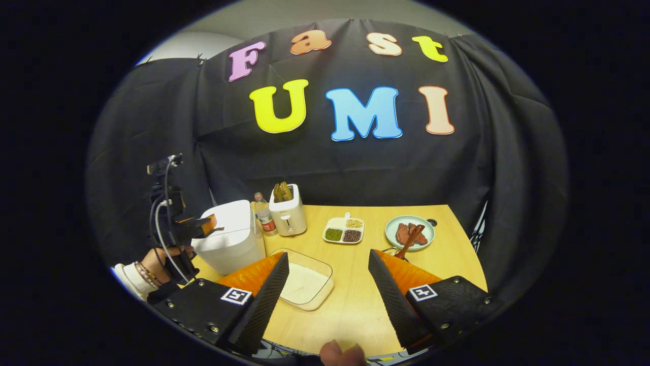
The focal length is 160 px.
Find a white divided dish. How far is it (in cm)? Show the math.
Location: (337, 222)
Edge pixels: (326, 225), (363, 230)
Size in the image = sqrt((363 - 326)^2 + (230 - 225)^2) = 37 px
Real size: about 15.2 cm
Depth = focal length * real size / size in the image = 160 * 15.2 / 37 = 65.7 cm
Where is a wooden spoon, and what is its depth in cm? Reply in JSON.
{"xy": [418, 227], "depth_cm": 34.4}
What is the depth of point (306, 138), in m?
0.747
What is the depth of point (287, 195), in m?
0.627
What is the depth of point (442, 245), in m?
0.458
